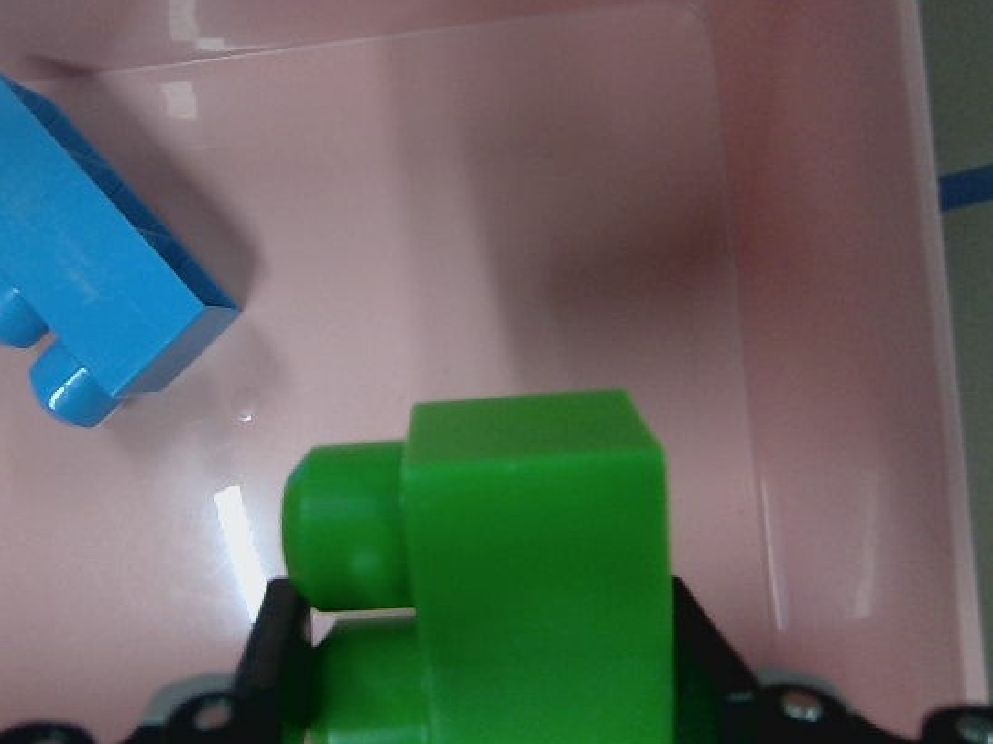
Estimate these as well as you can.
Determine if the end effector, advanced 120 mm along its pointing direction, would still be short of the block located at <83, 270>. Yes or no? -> no
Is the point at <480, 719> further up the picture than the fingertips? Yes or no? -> No.
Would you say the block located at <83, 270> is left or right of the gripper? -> Hmm, left.
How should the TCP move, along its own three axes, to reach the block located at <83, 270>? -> Move 105 mm to the left, 63 mm up and 85 mm forward.
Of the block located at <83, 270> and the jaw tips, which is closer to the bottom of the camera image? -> The jaw tips are nearer the bottom of the camera image than the block located at <83, 270>.
